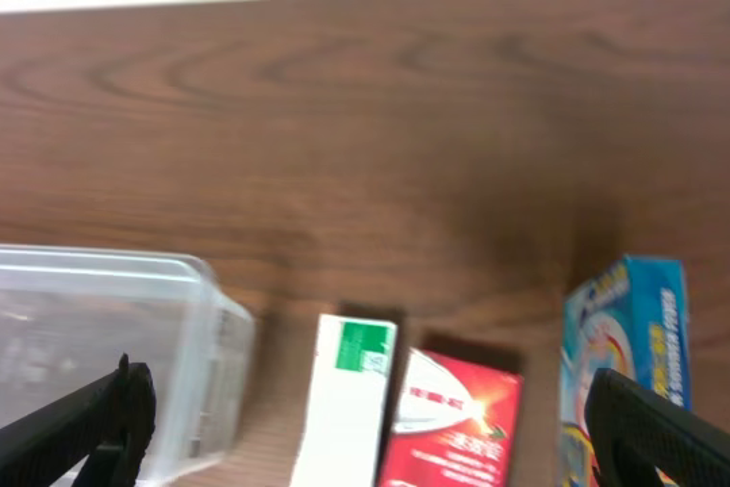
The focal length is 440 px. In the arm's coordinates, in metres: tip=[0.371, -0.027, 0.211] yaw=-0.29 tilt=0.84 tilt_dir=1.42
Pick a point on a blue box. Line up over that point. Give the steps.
Blue box: pixel (626, 318)
Going straight down, the gripper lands at: (418, 419)
Offset right in the picture ≈ 0.106 m
Offset up in the picture ≈ 0.044 m
Picture right, in the arm's axes = (cos(yaw), sin(yaw)) = (cos(-0.29), sin(-0.29)) = (0.958, -0.286)
Picture up, in the arm's axes = (-sin(yaw), cos(yaw)) = (0.286, 0.958)
Move = offset right · picture right + offset up · picture up = 0.106 · (0.958, -0.286) + 0.044 · (0.286, 0.958) = (0.114, 0.012) m
Goal = tip + move = (0.371, -0.027) + (0.114, 0.012) = (0.485, -0.015) m
Distance to move = √(0.114² + 0.012²) = 0.115 m
Lined up before the move (within 0.02 m)? 0.115 ≥ 0.02, so no
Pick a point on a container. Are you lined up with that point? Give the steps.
Container: pixel (50, 309)
Going straight down, the gripper lands at: (418, 419)
Offset right in the picture ≈ -0.309 m
Offset up in the picture ≈ 0.085 m
Picture right, in the arm's axes = (cos(yaw), sin(yaw)) = (cos(-0.29), sin(-0.29)) = (0.958, -0.286)
Picture up, in the arm's axes = (-sin(yaw), cos(yaw)) = (0.286, 0.958)
Move = offset right · picture right + offset up · picture up = -0.309 · (0.958, -0.286) + 0.085 · (0.286, 0.958) = (-0.272, 0.170) m
Goal = tip + move = (0.371, -0.027) + (-0.272, 0.170) = (0.099, 0.143) m
Distance to move = √((-0.272)² + 0.170²) = 0.321 m
Lined up (within 0.02 m)? 0.321 ≥ 0.02, so no
